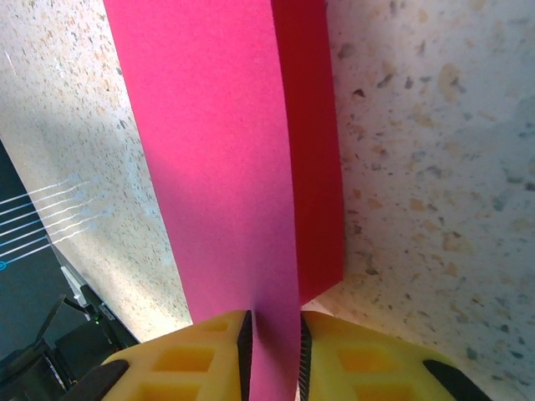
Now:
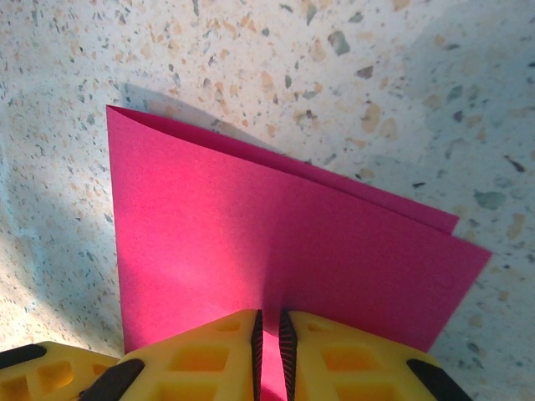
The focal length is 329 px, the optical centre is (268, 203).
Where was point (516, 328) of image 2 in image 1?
out of view
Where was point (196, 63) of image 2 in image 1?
out of view
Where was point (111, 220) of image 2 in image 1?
[121, 72]
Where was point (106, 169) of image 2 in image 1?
[104, 16]
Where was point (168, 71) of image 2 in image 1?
out of view
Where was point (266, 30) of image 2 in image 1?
out of view
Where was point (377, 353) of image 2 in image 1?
on the gripper
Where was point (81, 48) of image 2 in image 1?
out of view
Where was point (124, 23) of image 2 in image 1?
out of view
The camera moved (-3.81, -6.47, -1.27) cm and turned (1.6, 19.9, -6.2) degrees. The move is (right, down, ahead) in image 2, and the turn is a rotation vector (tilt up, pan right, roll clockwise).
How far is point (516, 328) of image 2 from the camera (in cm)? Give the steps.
In image 1: out of view, so can't triangulate
Estimated depth: about 6.3 cm
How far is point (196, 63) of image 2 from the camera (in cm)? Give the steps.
In image 1: out of view, so can't triangulate
Estimated depth: about 8.0 cm
